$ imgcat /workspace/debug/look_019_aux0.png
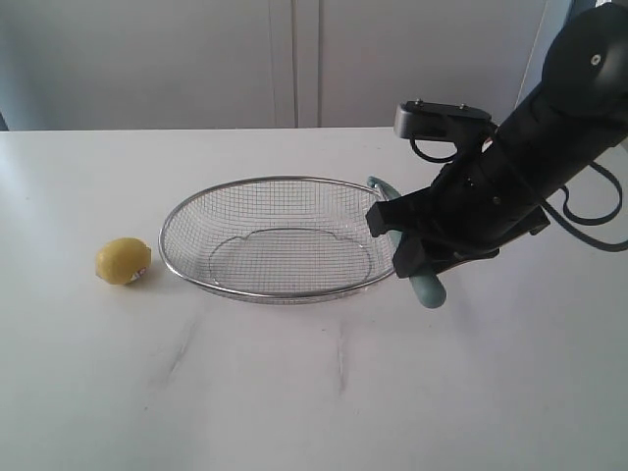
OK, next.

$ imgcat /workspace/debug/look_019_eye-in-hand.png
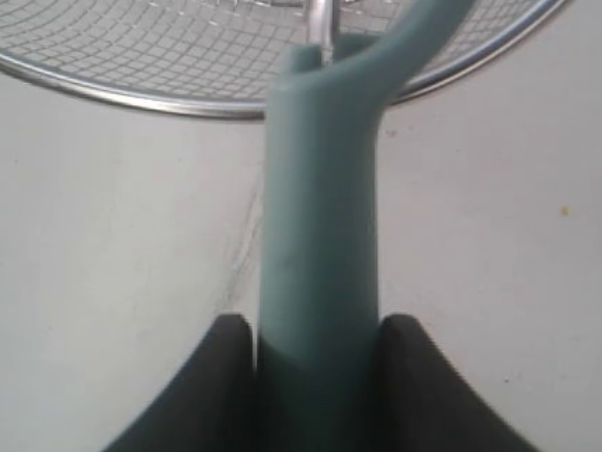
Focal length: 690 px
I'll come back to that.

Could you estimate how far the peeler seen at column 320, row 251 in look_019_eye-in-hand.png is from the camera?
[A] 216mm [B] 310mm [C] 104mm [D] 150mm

C

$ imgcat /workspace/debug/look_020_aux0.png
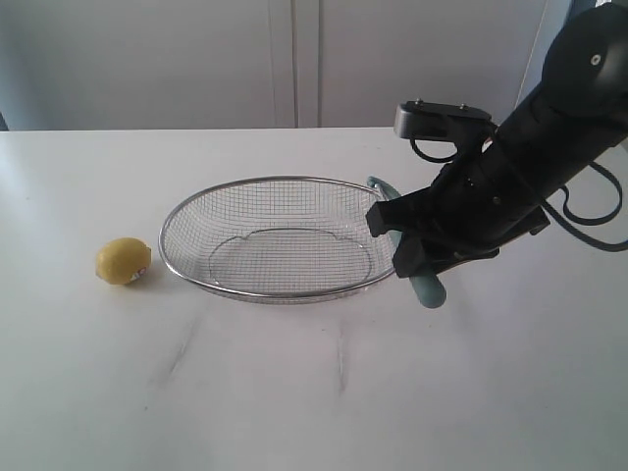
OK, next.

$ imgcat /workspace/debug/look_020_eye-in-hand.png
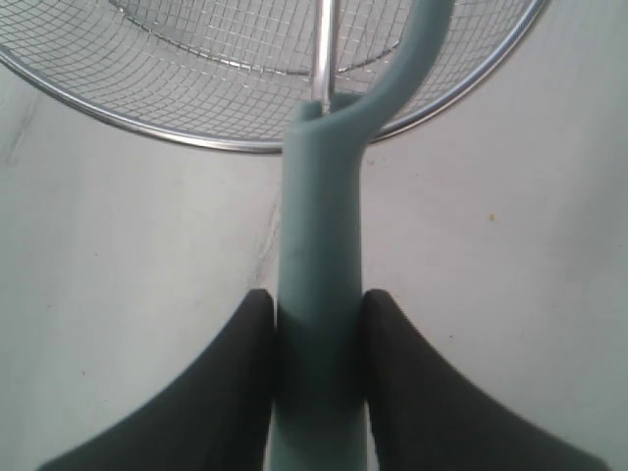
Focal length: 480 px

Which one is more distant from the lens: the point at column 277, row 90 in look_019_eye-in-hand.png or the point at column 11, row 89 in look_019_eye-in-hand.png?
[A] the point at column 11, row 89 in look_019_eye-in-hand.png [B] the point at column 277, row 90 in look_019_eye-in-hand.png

A

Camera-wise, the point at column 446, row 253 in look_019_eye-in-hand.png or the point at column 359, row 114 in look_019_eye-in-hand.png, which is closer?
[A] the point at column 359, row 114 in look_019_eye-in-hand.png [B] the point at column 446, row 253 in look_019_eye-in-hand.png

A

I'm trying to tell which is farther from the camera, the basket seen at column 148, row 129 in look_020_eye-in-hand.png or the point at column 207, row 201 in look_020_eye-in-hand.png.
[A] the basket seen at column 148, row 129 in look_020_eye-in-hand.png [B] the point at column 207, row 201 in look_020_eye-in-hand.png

B

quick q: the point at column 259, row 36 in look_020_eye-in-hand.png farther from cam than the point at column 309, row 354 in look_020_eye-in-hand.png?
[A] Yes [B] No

A

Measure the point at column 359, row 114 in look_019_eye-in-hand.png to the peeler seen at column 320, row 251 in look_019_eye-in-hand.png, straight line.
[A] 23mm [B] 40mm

A

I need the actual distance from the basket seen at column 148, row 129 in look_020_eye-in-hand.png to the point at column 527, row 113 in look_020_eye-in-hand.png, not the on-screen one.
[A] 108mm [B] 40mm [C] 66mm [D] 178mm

D

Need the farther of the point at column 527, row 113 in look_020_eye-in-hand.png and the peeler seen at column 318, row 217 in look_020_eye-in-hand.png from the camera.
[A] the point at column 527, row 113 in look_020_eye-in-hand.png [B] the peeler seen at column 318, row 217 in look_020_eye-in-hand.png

A

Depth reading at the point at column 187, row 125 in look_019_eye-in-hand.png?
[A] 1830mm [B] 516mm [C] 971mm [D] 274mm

D

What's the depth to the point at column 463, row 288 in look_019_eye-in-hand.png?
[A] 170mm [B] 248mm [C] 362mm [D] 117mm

B

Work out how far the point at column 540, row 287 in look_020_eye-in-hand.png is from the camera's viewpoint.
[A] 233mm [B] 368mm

A

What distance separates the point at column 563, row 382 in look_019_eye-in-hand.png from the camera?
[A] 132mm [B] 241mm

B

